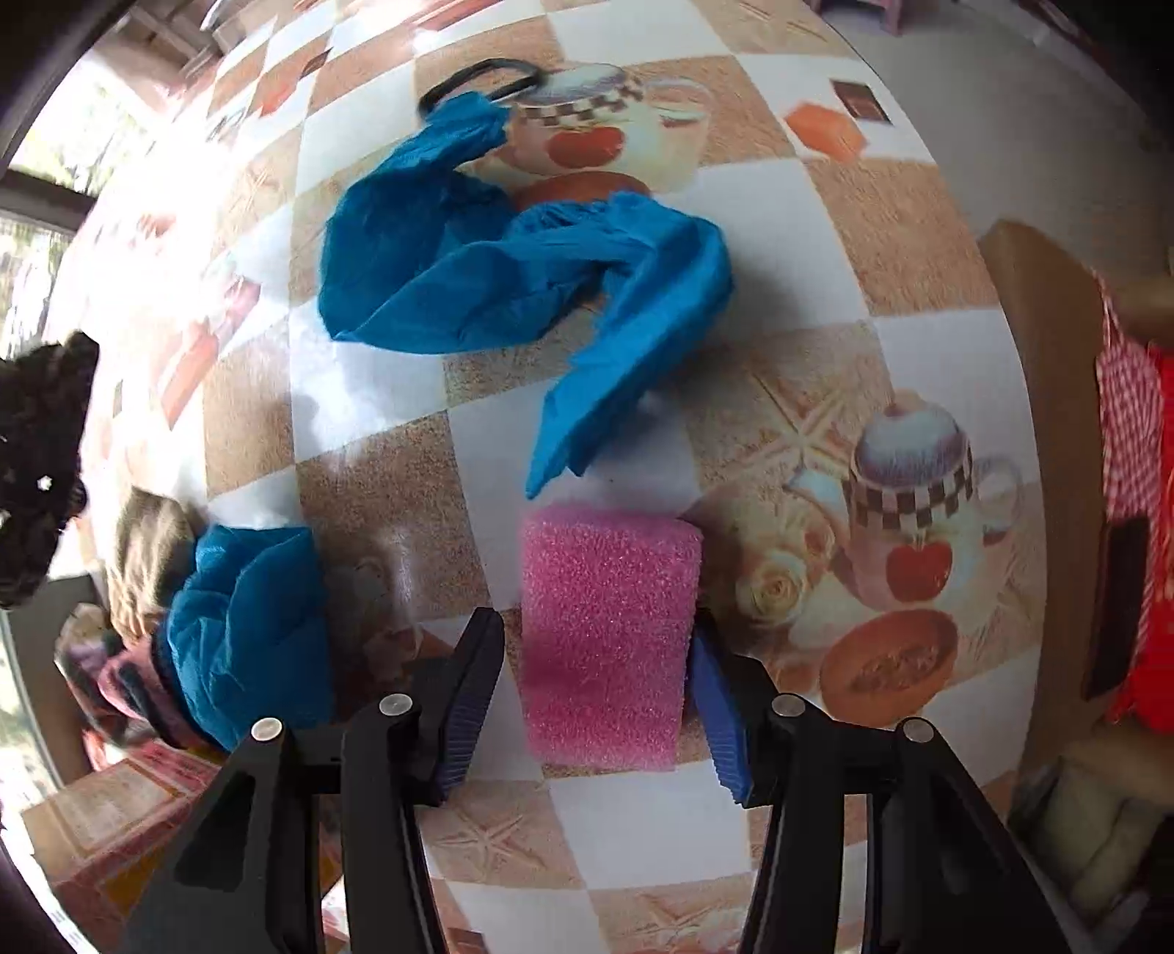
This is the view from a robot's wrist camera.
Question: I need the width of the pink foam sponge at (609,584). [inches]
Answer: 1.7 inches.

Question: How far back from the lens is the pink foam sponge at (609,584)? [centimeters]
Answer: 11.0 centimeters.

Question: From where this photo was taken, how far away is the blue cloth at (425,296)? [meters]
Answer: 0.094 meters.

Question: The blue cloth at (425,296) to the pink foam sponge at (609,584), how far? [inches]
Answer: 3.3 inches.

